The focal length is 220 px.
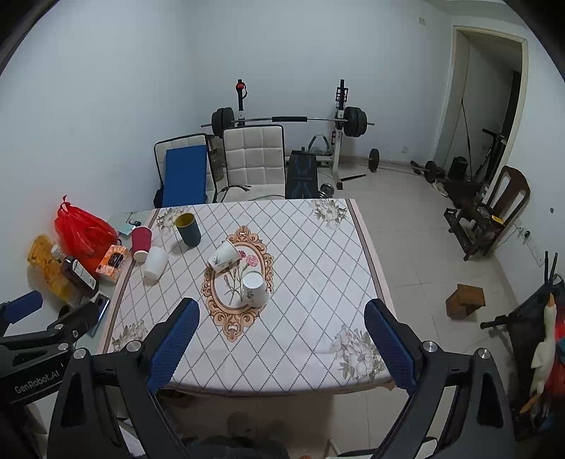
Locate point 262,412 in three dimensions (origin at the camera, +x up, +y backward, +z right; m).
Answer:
(-0.895, -0.858, -0.095)

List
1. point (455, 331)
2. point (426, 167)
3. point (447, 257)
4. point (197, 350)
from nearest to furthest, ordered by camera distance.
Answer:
point (197, 350) < point (455, 331) < point (447, 257) < point (426, 167)

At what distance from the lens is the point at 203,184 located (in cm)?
126.8

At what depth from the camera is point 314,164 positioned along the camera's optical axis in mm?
2152

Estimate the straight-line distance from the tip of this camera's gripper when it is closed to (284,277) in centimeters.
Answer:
52.8

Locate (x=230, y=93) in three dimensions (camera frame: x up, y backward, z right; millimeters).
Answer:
(1575, -1923, -554)

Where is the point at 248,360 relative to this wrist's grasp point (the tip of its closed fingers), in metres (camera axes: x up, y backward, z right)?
(-0.268, -0.353, -0.084)

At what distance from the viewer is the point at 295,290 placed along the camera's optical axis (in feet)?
2.031

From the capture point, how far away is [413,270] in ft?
4.879

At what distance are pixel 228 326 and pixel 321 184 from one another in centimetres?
196.3

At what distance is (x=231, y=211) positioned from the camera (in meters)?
0.861

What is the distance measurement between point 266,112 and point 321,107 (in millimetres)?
615

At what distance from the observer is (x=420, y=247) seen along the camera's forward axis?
1.640m

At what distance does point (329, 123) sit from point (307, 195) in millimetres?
1040

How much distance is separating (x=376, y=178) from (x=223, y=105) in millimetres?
1980

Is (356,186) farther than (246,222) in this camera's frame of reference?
Yes

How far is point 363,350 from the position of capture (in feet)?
1.591

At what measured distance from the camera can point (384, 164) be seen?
2590 millimetres

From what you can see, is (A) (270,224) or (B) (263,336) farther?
(A) (270,224)

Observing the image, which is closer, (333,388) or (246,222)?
(333,388)

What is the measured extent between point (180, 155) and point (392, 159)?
2618 millimetres

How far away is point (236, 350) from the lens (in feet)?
1.635

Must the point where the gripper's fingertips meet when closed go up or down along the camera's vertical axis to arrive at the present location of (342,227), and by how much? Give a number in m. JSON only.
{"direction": "up", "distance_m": 0.077}

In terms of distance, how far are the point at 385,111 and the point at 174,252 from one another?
2.646 metres

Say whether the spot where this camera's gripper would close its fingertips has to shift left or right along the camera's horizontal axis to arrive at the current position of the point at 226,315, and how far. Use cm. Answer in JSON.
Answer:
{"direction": "left", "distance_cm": 15.4}

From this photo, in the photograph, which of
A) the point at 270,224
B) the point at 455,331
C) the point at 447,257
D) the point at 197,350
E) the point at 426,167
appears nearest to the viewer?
the point at 197,350

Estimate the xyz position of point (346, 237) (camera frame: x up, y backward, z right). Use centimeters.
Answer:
(0.6, -75.5, 23.2)
